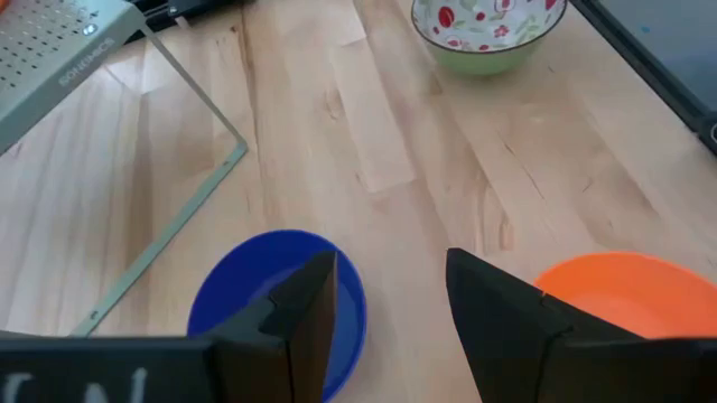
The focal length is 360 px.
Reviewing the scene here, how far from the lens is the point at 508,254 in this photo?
25.3 cm

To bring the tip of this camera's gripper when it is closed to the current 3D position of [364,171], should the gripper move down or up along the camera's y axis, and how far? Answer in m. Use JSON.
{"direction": "up", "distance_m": 0.047}

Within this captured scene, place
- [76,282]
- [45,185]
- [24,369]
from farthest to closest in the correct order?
[45,185] > [76,282] > [24,369]

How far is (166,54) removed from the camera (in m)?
0.26

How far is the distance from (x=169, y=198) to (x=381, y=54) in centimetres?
25.4

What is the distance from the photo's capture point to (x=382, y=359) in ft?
0.78

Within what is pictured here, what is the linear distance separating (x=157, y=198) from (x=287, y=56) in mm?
204

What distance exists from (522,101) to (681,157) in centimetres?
11.8

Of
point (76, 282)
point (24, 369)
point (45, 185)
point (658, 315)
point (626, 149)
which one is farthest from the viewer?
point (45, 185)

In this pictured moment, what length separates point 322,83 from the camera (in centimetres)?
37.2

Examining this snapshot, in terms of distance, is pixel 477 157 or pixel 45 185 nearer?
pixel 477 157

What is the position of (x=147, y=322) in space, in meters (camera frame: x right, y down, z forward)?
(-0.173, 0.096, 0.291)

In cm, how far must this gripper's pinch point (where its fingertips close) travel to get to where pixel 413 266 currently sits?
15.9

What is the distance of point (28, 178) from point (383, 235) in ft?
1.38

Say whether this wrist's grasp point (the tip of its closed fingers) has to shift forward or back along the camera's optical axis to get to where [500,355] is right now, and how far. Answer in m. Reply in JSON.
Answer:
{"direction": "back", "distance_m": 0.036}

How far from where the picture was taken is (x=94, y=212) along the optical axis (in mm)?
362

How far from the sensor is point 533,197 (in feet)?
0.88

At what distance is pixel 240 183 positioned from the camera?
0.34 m

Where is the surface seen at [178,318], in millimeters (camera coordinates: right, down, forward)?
(-145, 90, 287)

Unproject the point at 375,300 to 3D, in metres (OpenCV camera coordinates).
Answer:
(0.010, 0.068, 0.258)

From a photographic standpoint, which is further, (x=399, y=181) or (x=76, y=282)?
(x=76, y=282)

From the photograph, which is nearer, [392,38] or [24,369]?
[24,369]

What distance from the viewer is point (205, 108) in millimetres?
395

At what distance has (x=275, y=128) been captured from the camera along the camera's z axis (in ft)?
1.17

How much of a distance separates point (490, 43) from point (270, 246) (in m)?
0.27

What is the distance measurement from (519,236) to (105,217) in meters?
0.38

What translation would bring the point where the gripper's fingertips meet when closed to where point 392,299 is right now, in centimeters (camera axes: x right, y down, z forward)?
(1.2, 4.8, 14.6)
